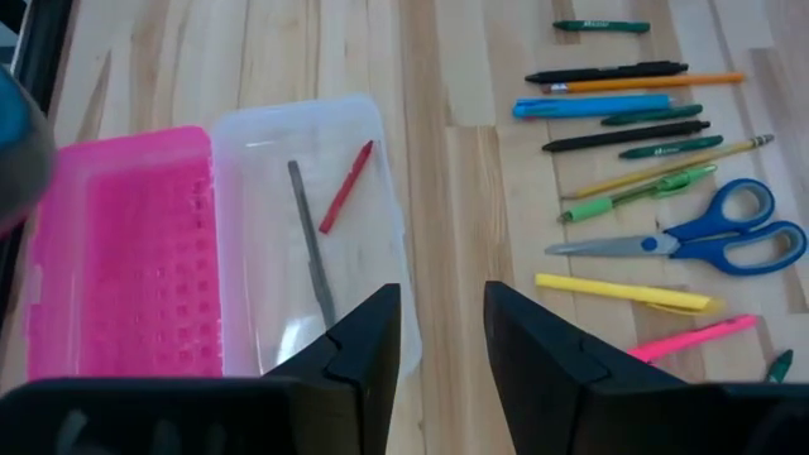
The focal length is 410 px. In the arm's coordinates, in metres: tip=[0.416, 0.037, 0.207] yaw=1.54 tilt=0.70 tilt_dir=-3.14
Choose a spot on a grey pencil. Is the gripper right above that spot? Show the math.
Grey pencil: at (310, 240)
Spot straight below the gripper: (429, 353)
Offset right in the image: about -0.095 m
Offset up in the image: about 0.086 m
Image right, in the arm's axes = (cos(yaw), sin(yaw)) = (cos(1.54), sin(1.54)) = (0.031, 1.000)
Image up, in the arm's axes = (-sin(yaw), cos(yaw)) = (-1.000, 0.031)
Move = offset right * image right + offset up * image up = -0.095 * (0.031, 1.000) + 0.086 * (-1.000, 0.031) = (-0.089, -0.092) m
Goal = tip + move = (0.416, 0.037) + (-0.089, -0.092) = (0.327, -0.055) m
Length of the move = sqrt((-0.089)^2 + (-0.092)^2) = 0.128 m
Lined up (within 0.02 m)? 0.128 >= 0.02, so no
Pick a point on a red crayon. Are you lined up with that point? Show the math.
Red crayon: at (346, 187)
Spot straight below the gripper: (429, 353)
Offset right in the image: about -0.066 m
Offset up in the image: about 0.130 m
Image right, in the arm's axes = (cos(yaw), sin(yaw)) = (cos(1.54), sin(1.54)) = (0.031, 1.000)
Image up, in the arm's axes = (-sin(yaw), cos(yaw)) = (-1.000, 0.031)
Move = offset right * image right + offset up * image up = -0.066 * (0.031, 1.000) + 0.130 * (-1.000, 0.031) = (-0.132, -0.062) m
Goal = tip + move = (0.416, 0.037) + (-0.132, -0.062) = (0.284, -0.025) m
Length of the move = sqrt((-0.132)^2 + (-0.062)^2) = 0.146 m
Lined up (within 0.02 m)? 0.146 >= 0.02, so no
